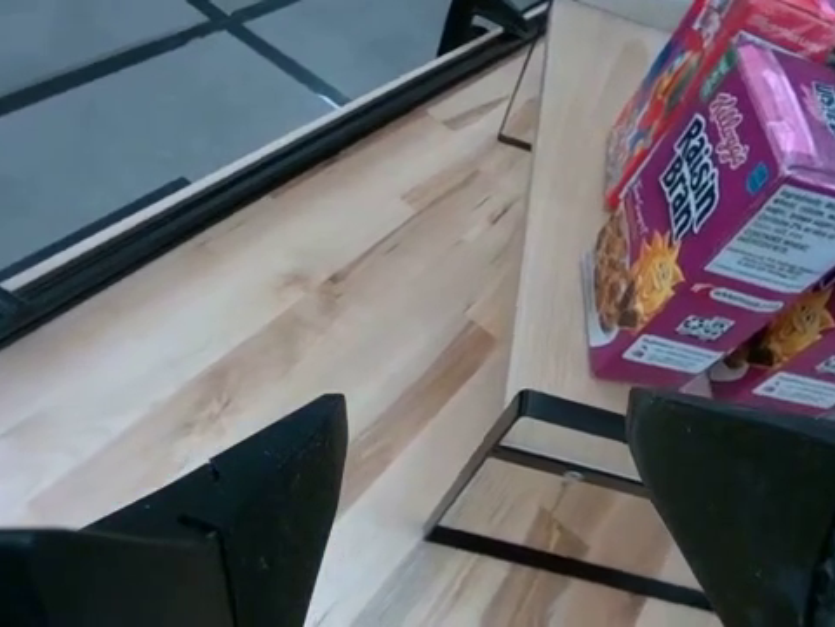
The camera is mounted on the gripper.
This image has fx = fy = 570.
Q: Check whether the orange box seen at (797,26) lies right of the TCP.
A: yes
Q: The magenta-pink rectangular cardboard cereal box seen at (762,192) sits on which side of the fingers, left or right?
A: right
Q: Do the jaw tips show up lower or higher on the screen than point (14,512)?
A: higher
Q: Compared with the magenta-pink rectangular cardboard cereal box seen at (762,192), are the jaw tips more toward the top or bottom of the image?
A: bottom
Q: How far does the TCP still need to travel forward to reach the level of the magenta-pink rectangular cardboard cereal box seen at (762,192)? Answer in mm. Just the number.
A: 70
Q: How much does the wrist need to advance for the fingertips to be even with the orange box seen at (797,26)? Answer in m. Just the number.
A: 0.135
